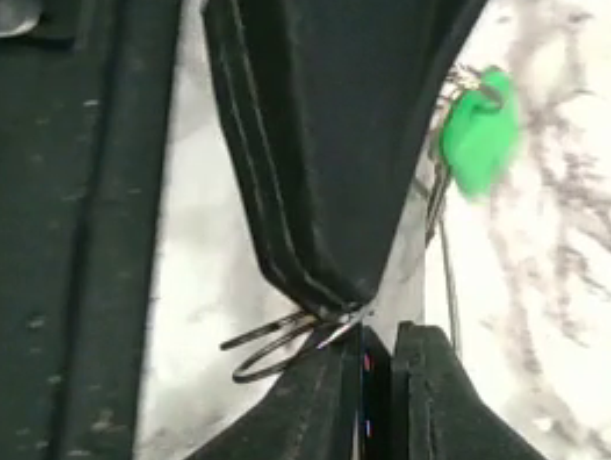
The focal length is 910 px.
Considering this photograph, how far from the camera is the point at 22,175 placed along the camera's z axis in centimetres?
39.8

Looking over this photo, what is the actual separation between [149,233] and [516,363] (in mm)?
173

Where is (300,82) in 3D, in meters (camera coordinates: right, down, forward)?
(0.000, -0.014, 0.086)

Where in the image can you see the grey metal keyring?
[282, 338]

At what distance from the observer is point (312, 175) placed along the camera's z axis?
8.8cm

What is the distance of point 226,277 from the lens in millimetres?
398

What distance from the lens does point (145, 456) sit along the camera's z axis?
363 millimetres

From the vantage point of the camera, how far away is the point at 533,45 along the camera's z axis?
1.593 ft

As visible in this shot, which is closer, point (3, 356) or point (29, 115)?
point (3, 356)

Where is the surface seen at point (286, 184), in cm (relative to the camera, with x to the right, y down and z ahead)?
(-0.2, -0.4, 8.9)

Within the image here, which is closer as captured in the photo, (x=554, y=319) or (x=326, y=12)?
(x=326, y=12)

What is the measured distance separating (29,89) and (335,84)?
34.9 centimetres

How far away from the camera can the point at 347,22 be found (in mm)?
92

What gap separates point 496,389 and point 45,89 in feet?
0.786

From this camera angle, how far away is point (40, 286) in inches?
15.08

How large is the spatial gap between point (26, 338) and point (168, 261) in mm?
63

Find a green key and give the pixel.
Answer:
(479,135)

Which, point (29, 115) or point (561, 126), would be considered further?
point (561, 126)

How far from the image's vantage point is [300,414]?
0.337ft
